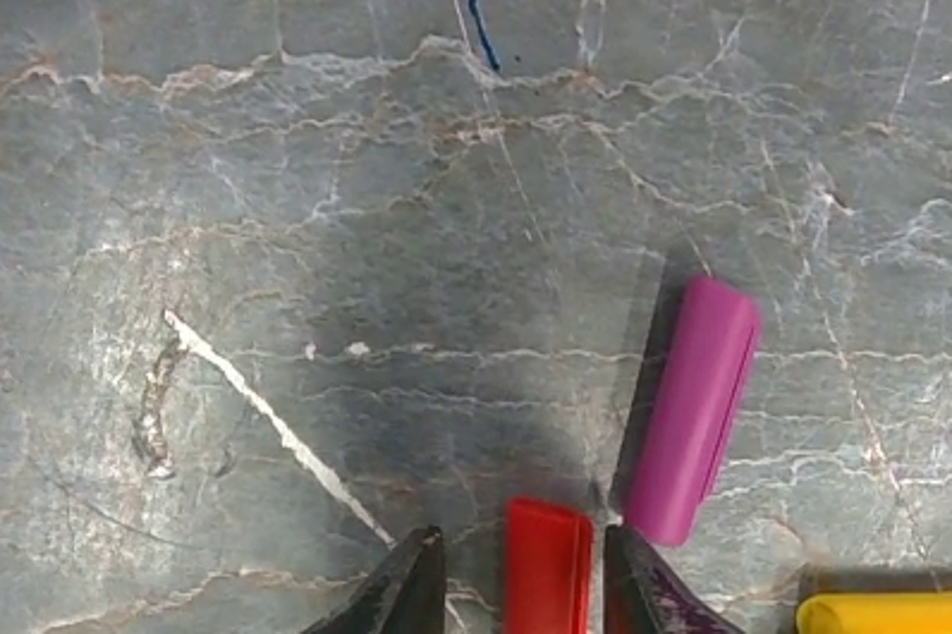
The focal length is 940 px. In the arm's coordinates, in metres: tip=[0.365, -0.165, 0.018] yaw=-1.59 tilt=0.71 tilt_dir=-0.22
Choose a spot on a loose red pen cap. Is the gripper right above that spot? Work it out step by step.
Loose red pen cap: at (546, 620)
Spot straight below the gripper: (521, 547)
Offset right in the picture ≈ 0.003 m
Offset up in the picture ≈ -0.011 m
Picture right, in the arm's axes = (cos(yaw), sin(yaw)) = (cos(-1.59), sin(-1.59)) = (-0.019, -1.000)
Picture up, in the arm's axes = (-sin(yaw), cos(yaw)) = (1.000, -0.019)
Move = offset right × picture right + offset up × picture up = 0.003 × (-0.019, -1.000) + (-0.011) × (1.000, -0.019) = (-0.011, -0.003) m
Target = tip + move = (0.365, -0.165) + (-0.011, -0.003) = (0.354, -0.168) m
Distance to move = √((-0.011)² + (-0.003)²) = 0.011 m
Lined up (within 0.02 m)? 0.011 < 0.02, so yes
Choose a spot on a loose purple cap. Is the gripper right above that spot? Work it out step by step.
Loose purple cap: at (687, 407)
Spot straight below the gripper: (521, 547)
Offset right in the picture ≈ 0.025 m
Offset up in the picture ≈ 0.022 m
Picture right, in the arm's axes = (cos(yaw), sin(yaw)) = (cos(-1.59), sin(-1.59)) = (-0.019, -1.000)
Picture up, in the arm's axes = (-sin(yaw), cos(yaw)) = (1.000, -0.019)
Move = offset right × picture right + offset up × picture up = 0.025 × (-0.019, -1.000) + 0.022 × (1.000, -0.019) = (0.022, -0.025) m
Target = tip + move = (0.365, -0.165) + (0.022, -0.025) = (0.387, -0.190) m
Distance to move = √(0.022² + (-0.025)²) = 0.033 m
Lined up (within 0.02 m)? 0.033 ≥ 0.02, so no
